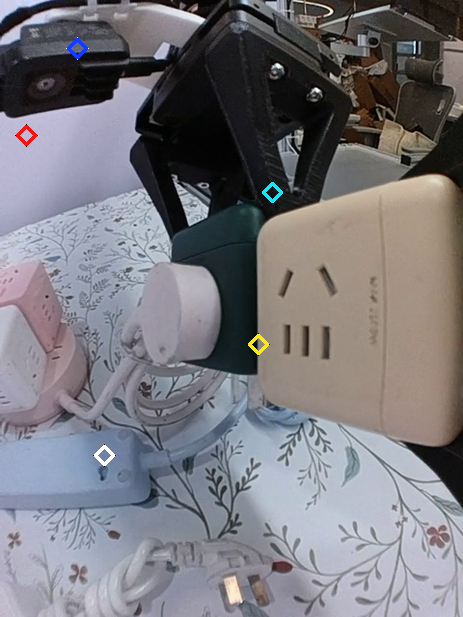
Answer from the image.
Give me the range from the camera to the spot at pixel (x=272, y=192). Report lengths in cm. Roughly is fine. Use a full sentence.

The distance from the camera to the spot at pixel (x=272, y=192) is 10 centimetres.

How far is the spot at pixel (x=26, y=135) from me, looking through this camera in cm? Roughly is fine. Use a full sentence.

The photo places the spot at pixel (x=26, y=135) at a depth of 51 centimetres.

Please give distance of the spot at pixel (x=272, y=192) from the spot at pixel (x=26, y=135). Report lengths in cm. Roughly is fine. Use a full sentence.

The straight-line distance between the spot at pixel (x=272, y=192) and the spot at pixel (x=26, y=135) is 67 centimetres.

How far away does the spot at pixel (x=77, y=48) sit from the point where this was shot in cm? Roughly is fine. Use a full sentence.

In this image, the depth of the spot at pixel (x=77, y=48) is roughly 8 centimetres.

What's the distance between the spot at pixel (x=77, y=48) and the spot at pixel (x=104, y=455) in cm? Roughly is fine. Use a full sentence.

As the crow flies, the spot at pixel (x=77, y=48) to the spot at pixel (x=104, y=455) is 20 centimetres.

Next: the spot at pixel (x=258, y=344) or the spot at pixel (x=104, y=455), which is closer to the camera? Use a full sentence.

Comparing how far the spot at pixel (x=258, y=344) and the spot at pixel (x=104, y=455) are from the camera, the nearer is the spot at pixel (x=258, y=344).

